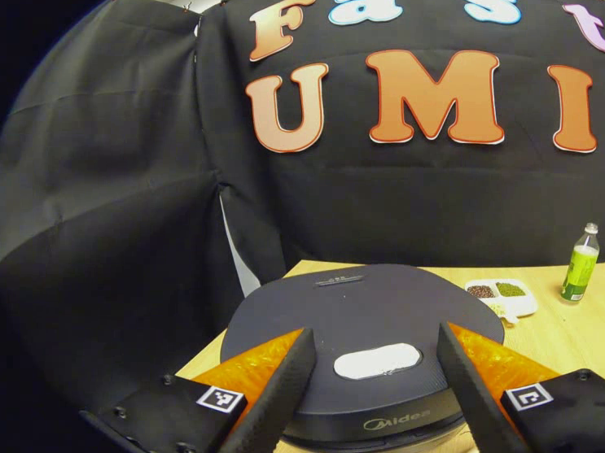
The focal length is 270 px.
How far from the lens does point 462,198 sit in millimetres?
575

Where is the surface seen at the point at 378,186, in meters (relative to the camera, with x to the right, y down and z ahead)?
(0.206, -0.126, 0.687)

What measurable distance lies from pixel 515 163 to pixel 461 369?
0.647 meters

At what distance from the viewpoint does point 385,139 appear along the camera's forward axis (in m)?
0.628

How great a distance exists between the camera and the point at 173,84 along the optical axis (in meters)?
0.779

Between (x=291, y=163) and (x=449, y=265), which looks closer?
(x=449, y=265)

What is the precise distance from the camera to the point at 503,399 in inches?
1.99

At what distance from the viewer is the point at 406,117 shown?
0.579 m

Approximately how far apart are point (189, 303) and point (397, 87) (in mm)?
1049

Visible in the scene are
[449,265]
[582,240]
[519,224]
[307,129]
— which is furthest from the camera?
[307,129]

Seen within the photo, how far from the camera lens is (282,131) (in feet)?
2.613

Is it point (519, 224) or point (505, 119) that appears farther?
point (519, 224)

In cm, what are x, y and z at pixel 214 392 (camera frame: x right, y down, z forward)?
(-3.9, 6.9, 7.6)

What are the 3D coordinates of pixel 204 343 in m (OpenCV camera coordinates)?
(-0.443, 0.541, 0.944)

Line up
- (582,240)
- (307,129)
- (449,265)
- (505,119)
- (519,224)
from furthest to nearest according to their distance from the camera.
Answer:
(307,129) > (449,265) > (519,224) > (505,119) > (582,240)

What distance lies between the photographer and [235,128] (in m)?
0.929

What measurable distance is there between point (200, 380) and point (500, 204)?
71.7 cm

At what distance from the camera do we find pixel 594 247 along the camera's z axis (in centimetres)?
25.5

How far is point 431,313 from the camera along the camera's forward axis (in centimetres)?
17.7

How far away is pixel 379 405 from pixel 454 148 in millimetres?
649

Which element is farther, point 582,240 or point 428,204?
point 428,204

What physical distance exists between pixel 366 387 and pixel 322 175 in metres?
0.710

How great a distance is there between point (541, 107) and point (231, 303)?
4.551 feet
